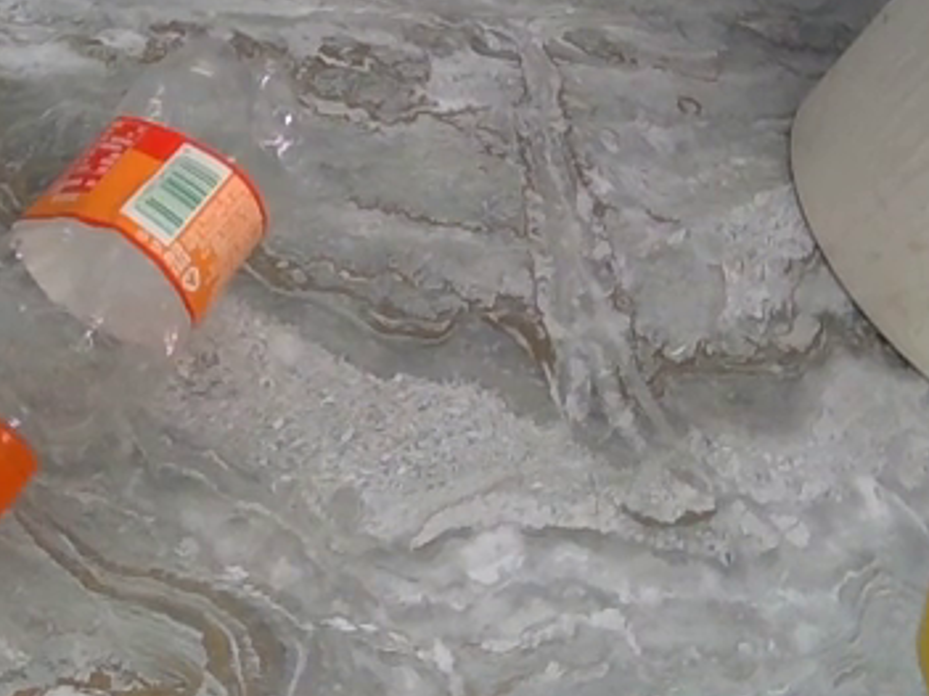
Q: The orange-capped bottle located at [125, 231] on the left side of the tool? (Y/N)
A: Y
Q: Along the gripper's forward direction, how far do the fingertips have left to the orange-capped bottle located at [125, 231]?
A: 0.176 m
